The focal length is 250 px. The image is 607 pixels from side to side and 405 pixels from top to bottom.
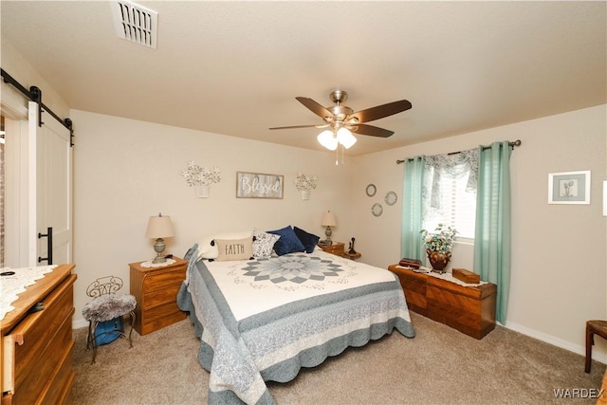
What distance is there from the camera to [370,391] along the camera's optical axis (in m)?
1.87

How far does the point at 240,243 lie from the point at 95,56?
84.5 inches

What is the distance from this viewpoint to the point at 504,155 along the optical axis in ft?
9.46

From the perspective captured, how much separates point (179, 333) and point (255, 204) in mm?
1931

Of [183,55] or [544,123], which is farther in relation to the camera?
[544,123]

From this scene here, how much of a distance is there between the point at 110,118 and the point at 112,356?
8.03ft

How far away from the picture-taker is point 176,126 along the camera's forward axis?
321cm

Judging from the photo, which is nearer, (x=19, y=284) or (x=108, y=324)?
(x=19, y=284)

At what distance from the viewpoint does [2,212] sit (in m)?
1.75

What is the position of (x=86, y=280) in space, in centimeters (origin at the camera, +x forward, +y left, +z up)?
(275, 238, -85)

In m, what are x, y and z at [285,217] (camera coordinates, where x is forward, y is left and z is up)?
(4.21, 0.29, -0.26)

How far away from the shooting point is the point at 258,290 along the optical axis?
208 centimetres

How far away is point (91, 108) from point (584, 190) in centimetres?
500

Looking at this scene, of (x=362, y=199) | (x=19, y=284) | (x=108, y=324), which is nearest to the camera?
(x=19, y=284)

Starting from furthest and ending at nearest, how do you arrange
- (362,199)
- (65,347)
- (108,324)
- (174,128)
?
(362,199), (174,128), (108,324), (65,347)

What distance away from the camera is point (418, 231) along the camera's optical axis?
3.72 m

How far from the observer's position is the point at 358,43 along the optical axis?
1477 millimetres

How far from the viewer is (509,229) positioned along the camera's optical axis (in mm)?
2852

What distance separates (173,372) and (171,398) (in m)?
0.30

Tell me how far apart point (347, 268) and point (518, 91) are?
86.3 inches

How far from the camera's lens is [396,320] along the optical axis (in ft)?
8.54

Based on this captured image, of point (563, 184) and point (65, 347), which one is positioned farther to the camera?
point (563, 184)

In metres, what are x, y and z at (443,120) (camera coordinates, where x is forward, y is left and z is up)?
(2.81, -1.57, 0.92)
